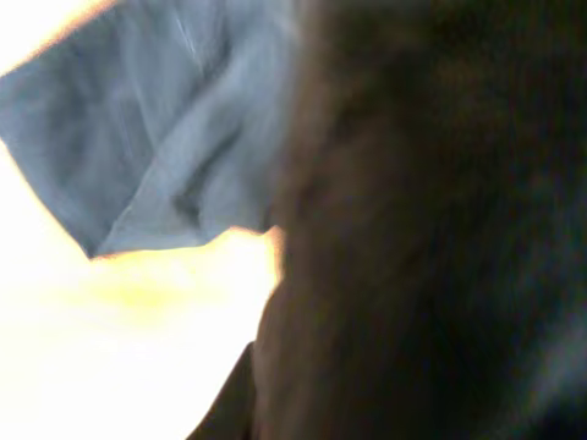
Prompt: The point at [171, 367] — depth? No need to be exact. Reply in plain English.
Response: As far as I can tell, the point at [171, 367] is 8 inches from the camera.

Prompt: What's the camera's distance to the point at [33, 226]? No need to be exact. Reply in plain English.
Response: The point at [33, 226] is at a depth of 7 inches.

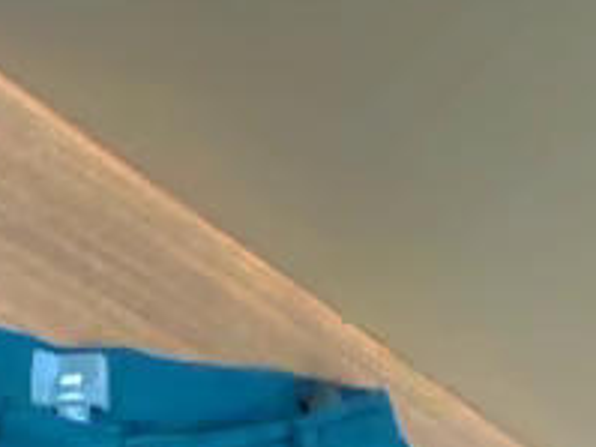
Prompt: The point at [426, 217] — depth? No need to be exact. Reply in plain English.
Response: As far as I can tell, the point at [426, 217] is 23 inches from the camera.

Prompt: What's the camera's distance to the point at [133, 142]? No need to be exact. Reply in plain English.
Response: The point at [133, 142] is at a depth of 24 inches.

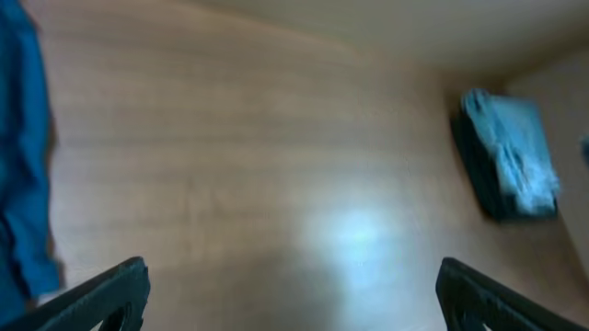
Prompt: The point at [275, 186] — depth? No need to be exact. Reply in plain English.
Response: As far as I can tell, the point at [275, 186] is 16 inches from the camera.

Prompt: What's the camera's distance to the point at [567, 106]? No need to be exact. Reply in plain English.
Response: The point at [567, 106] is at a depth of 30 inches.

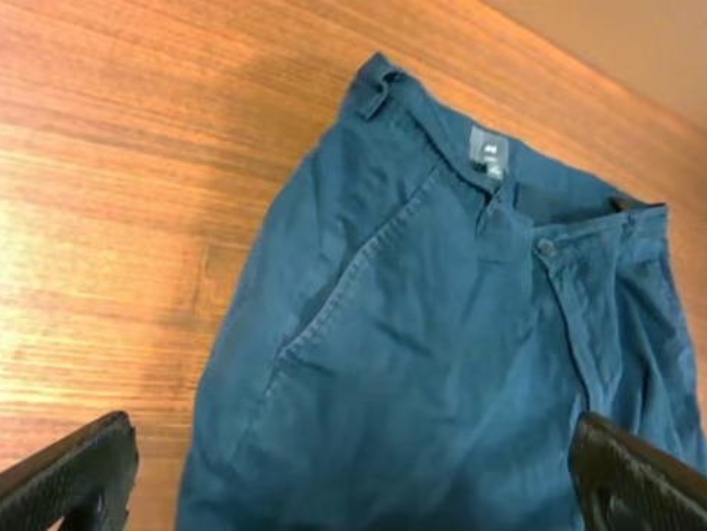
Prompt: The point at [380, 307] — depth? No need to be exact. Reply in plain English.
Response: As far as I can tell, the point at [380, 307] is 12 inches from the camera.

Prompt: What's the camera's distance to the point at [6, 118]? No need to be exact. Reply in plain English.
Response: The point at [6, 118] is at a depth of 10 inches.

